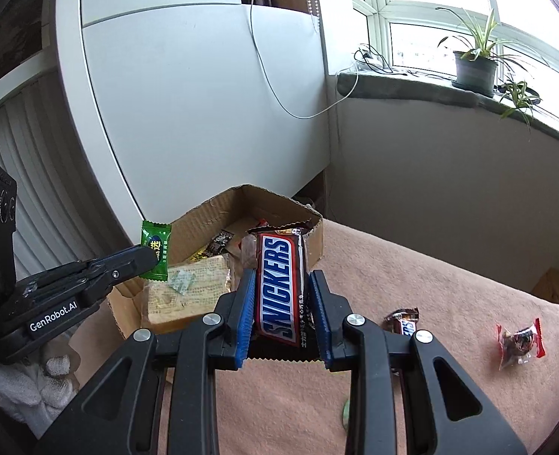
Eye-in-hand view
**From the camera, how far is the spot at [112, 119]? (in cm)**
23.1

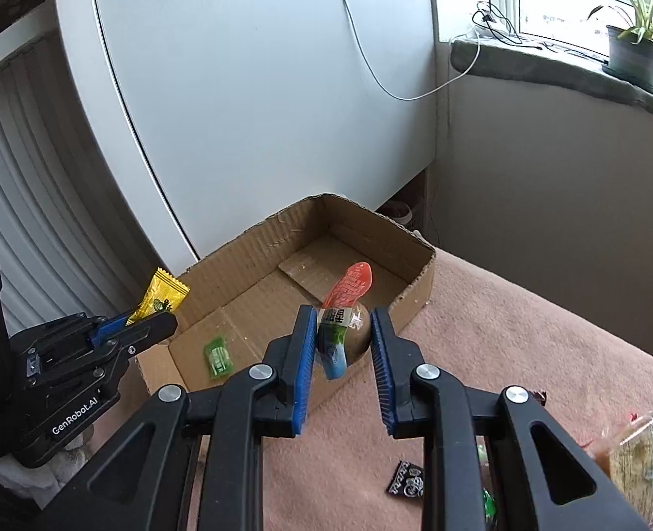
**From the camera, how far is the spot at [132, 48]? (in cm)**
17.8

